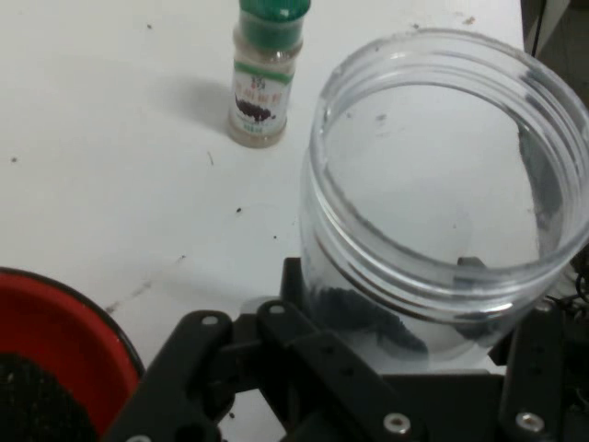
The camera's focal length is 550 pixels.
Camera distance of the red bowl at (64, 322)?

9.3 inches

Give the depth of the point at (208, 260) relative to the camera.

12.4 inches

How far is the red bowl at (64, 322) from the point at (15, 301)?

0.9 inches

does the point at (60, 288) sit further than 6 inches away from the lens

yes

